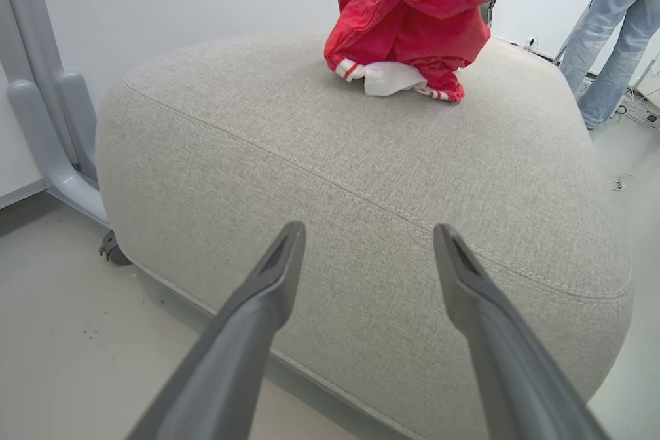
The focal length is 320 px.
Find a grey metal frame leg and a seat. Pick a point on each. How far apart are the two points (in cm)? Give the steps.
Grey metal frame leg: at (52, 129), depth: about 47.4 cm
Seat: at (366, 180), depth: about 24.8 cm
Gap in the image plane: about 49.2 cm
Depth gap = 47.4 - 24.8 = 22.6 cm
Distance = sqrt(gap in the image plane^2 + depth gap^2) = sqrt(49.2^2 + 22.6^2) = 54.1 cm
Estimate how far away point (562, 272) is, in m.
0.23
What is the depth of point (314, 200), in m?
0.25
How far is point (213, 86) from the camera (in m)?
0.29
